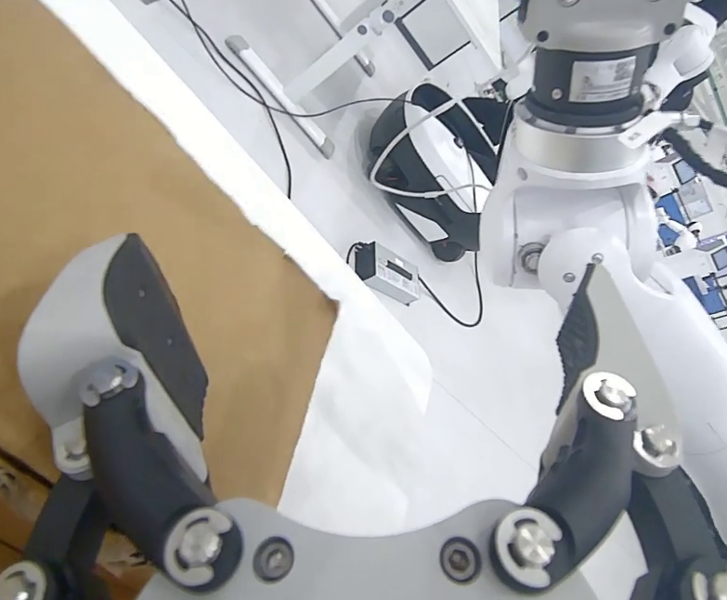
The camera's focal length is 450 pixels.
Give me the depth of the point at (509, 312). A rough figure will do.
8 ft
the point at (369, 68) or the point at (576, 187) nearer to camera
the point at (576, 187)
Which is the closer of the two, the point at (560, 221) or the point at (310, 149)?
the point at (560, 221)
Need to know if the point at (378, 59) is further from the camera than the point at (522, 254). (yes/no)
yes
